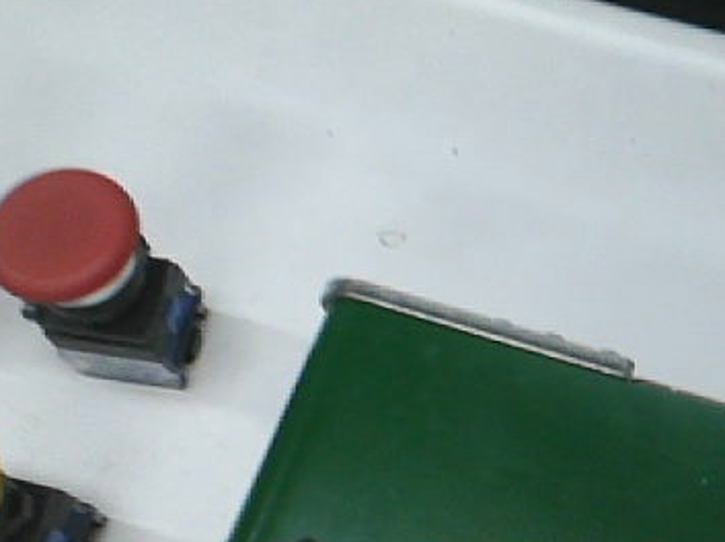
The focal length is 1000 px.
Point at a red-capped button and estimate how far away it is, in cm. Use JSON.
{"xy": [66, 228], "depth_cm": 24.7}
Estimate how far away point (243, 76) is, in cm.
36.0
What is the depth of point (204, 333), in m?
0.322
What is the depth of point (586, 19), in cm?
36.2
